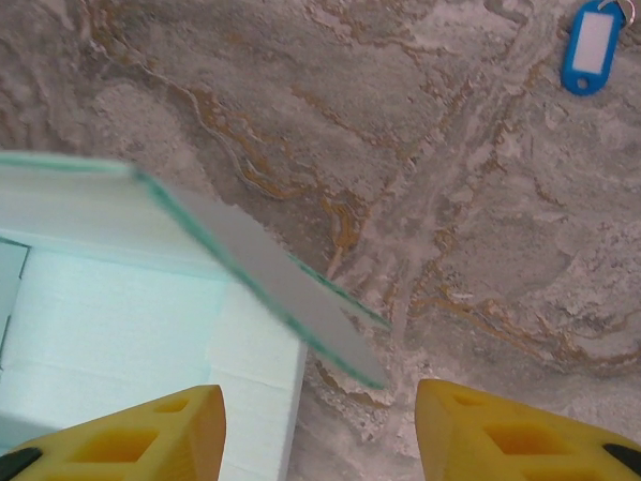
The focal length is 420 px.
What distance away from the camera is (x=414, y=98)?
0.222m

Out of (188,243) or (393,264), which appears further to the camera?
(393,264)

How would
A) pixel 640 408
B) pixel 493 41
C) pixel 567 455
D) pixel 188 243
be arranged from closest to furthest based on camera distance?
1. pixel 567 455
2. pixel 188 243
3. pixel 640 408
4. pixel 493 41

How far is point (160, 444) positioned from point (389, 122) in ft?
0.627

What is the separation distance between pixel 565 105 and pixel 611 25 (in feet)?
0.149

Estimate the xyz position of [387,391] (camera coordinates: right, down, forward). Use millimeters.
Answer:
(32, 72, 199)

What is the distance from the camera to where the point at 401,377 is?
7.85 inches

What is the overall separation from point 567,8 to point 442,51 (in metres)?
0.071

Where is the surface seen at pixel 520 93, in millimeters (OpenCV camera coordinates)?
(104, -76, 218)

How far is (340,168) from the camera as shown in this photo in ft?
0.715

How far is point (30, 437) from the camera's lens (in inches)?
7.94

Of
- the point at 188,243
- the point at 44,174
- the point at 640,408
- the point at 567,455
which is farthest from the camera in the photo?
the point at 640,408

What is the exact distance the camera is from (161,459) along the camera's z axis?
0.202ft

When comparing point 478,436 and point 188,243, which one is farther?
point 188,243

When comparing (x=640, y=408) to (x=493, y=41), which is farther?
(x=493, y=41)

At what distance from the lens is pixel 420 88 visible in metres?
0.222

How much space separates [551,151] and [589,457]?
187 millimetres

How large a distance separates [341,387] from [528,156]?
0.488 ft

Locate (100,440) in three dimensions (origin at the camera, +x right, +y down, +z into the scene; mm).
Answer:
(-37, 34, 69)

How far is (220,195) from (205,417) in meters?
0.153

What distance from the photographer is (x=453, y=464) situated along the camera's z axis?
2.78 inches

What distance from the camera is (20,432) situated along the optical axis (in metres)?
0.202

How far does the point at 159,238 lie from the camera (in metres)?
0.157
